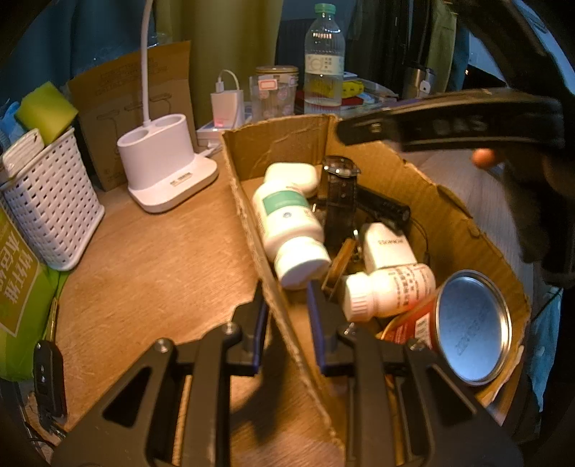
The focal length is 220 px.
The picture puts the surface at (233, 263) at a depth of 17 cm.
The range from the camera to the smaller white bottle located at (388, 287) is 12 cm.
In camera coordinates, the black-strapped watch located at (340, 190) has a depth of 14 cm.
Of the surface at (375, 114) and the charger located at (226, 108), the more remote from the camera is the charger located at (226, 108).
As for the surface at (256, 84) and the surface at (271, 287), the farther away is the surface at (256, 84).
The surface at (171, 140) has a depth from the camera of 21 cm.
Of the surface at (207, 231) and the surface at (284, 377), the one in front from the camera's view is the surface at (284, 377).
